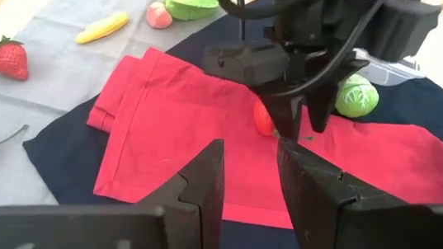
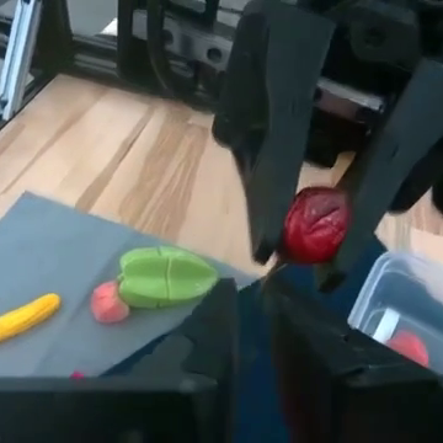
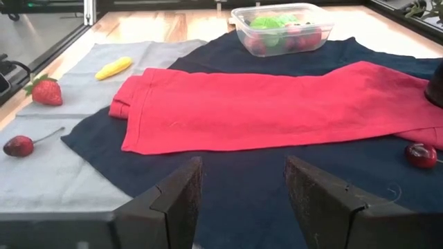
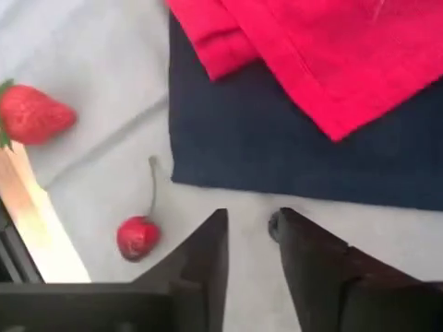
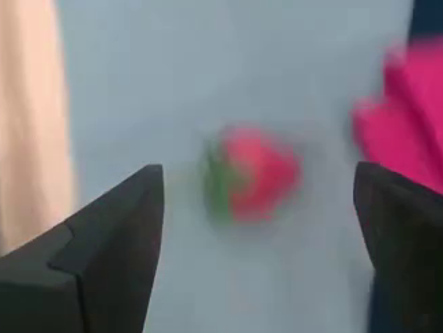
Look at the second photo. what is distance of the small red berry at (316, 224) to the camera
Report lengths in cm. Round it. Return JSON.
{"estimate_cm": 10}
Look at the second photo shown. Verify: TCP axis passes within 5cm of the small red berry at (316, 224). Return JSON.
{"estimate": true}
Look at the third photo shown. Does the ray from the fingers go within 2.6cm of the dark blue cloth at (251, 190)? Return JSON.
{"estimate": false}
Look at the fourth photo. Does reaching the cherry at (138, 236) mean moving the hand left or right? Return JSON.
{"estimate": "left"}
